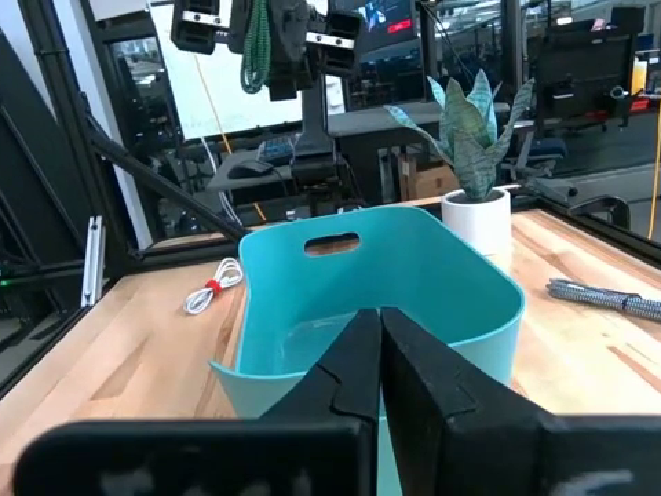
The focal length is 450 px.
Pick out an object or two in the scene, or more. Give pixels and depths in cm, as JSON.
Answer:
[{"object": "bin", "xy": [365, 298], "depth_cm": 48.5}]

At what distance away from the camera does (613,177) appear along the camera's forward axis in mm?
3588

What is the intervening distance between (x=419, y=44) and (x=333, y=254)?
0.928 meters

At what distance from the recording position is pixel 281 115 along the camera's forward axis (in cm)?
301.5

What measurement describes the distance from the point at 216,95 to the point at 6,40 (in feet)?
4.257

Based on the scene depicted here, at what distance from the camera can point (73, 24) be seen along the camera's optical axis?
3114mm

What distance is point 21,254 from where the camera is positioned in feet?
8.652

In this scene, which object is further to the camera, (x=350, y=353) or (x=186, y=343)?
(x=186, y=343)

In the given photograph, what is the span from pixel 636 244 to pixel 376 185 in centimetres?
67.5

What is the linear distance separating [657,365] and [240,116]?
2994 mm

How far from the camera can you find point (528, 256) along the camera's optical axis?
58.4cm

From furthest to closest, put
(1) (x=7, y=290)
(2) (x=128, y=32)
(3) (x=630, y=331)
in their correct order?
1. (2) (x=128, y=32)
2. (1) (x=7, y=290)
3. (3) (x=630, y=331)

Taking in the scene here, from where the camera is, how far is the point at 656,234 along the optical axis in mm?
2592

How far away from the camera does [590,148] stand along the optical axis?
11.883 feet

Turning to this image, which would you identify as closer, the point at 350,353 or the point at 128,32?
the point at 350,353

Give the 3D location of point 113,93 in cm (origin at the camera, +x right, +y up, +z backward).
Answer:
(-168.3, 120.1, -346.6)

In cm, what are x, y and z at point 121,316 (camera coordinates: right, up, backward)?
(-28.5, -9.3, -61.1)

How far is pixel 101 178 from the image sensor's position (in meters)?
0.710
